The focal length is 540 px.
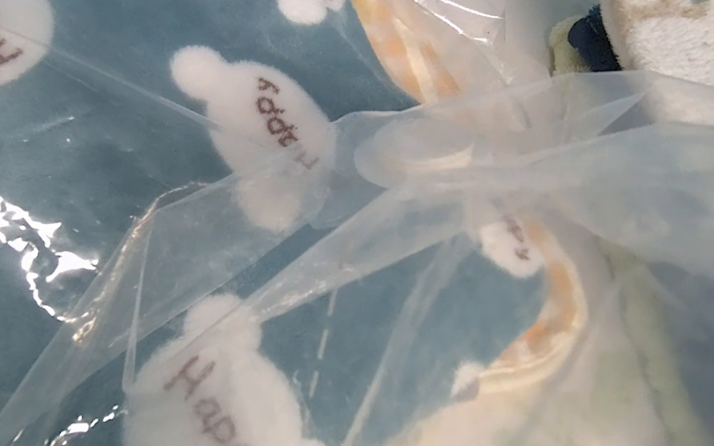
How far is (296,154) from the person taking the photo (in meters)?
0.205

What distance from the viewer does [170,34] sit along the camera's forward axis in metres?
0.198

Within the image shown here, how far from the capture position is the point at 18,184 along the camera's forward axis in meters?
0.169

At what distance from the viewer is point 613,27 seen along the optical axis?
12.78 inches

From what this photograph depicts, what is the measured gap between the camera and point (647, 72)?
12.25 inches

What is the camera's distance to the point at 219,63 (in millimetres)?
204

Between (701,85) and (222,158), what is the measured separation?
26.9 centimetres

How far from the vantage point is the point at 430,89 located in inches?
10.59

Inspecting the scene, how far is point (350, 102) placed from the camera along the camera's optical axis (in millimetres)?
228

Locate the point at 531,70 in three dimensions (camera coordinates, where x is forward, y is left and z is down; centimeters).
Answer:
(40.0, -12.5, -10.5)

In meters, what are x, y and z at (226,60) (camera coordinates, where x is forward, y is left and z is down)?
(0.206, 0.052, -0.060)

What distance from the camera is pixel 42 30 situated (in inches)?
6.90

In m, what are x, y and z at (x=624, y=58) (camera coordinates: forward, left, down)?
(0.324, -0.155, -0.091)
